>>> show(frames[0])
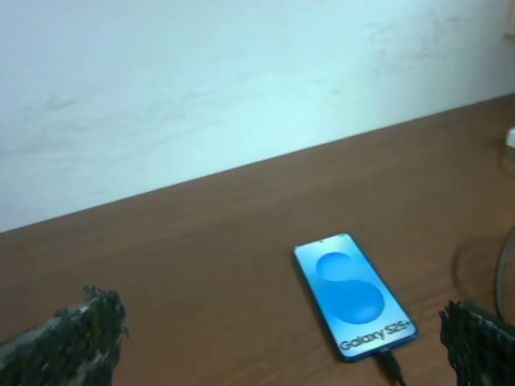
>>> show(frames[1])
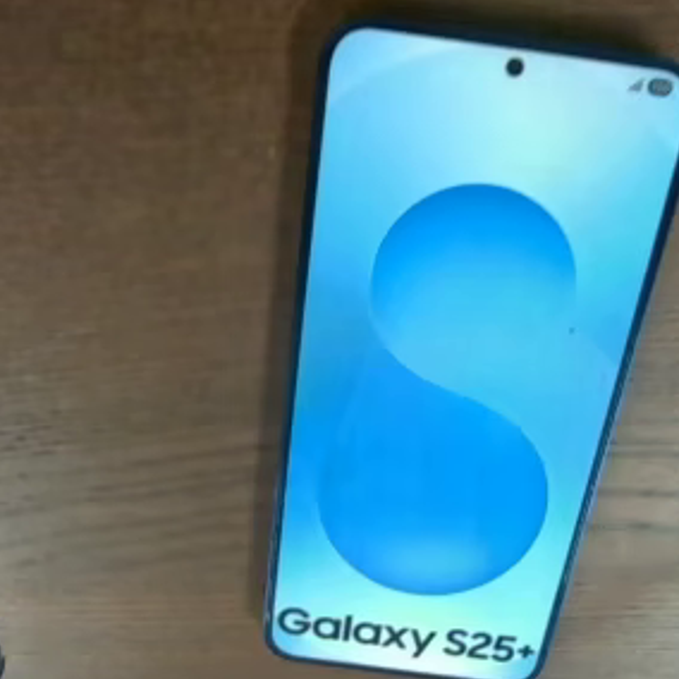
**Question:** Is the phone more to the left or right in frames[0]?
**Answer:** right

